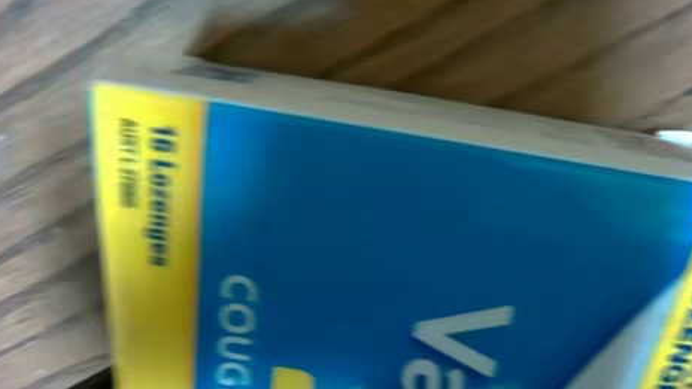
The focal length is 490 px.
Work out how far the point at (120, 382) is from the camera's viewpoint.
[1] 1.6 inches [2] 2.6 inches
[2]
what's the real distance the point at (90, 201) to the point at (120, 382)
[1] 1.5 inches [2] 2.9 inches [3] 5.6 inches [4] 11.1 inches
[1]
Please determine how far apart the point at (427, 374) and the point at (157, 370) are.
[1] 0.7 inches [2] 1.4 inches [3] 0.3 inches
[2]
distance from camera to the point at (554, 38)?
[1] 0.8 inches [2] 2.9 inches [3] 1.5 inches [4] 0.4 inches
[2]
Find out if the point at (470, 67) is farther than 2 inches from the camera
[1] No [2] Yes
[2]
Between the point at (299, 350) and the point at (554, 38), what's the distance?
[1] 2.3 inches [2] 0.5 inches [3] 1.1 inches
[1]
